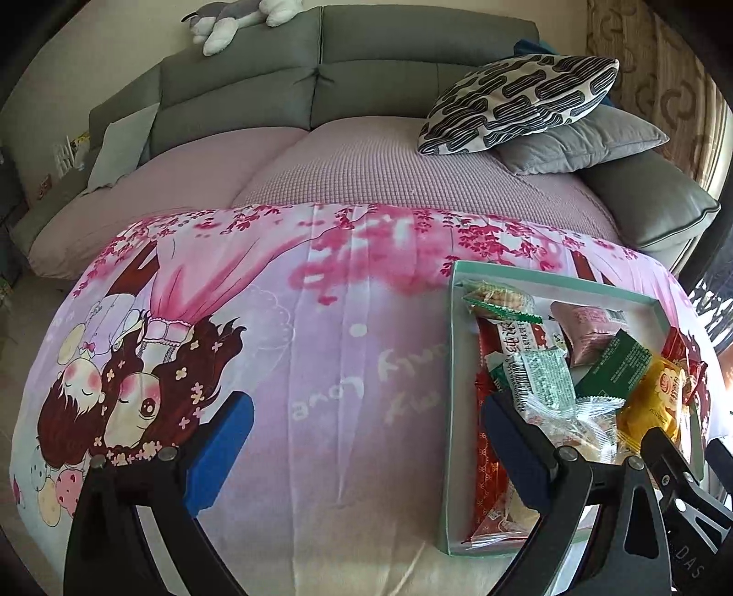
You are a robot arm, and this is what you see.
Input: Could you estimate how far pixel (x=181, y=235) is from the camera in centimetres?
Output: Roughly 33.3 centimetres from the viewpoint.
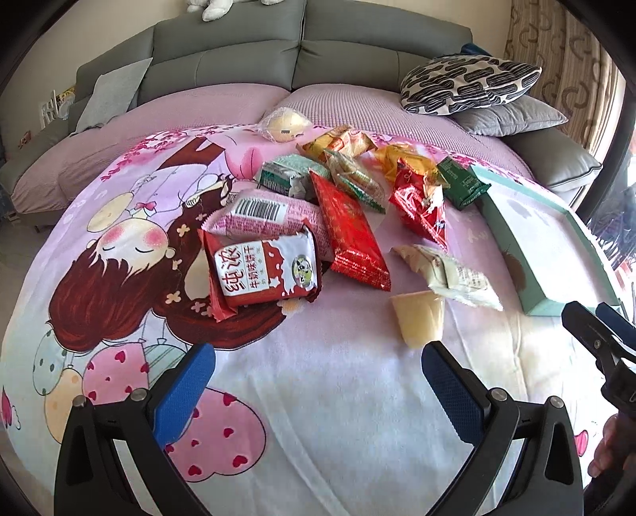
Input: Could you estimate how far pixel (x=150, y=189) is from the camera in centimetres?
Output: Roughly 21.9 centimetres from the viewpoint.
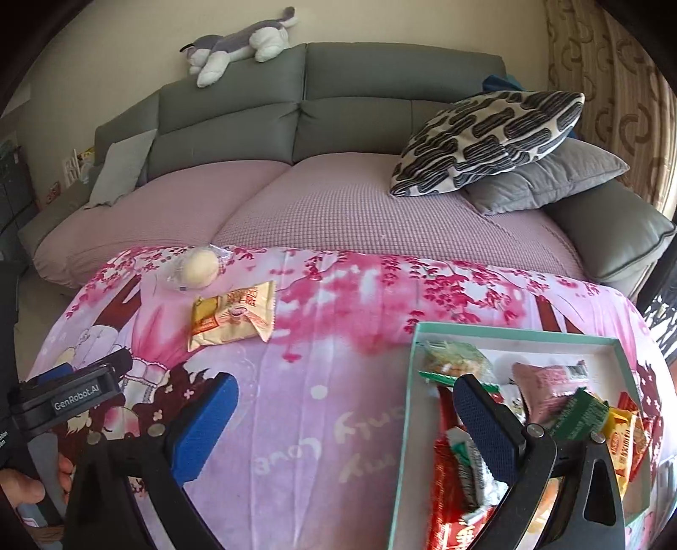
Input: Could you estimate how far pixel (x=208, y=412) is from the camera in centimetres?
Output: Roughly 8.0 centimetres from the viewpoint.
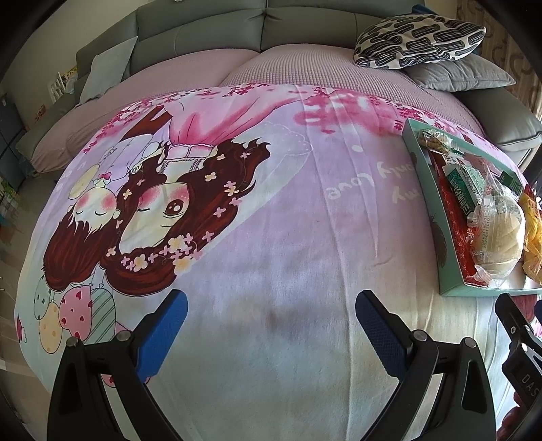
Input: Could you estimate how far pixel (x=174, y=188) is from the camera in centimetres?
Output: Roughly 19.8 centimetres from the viewpoint.
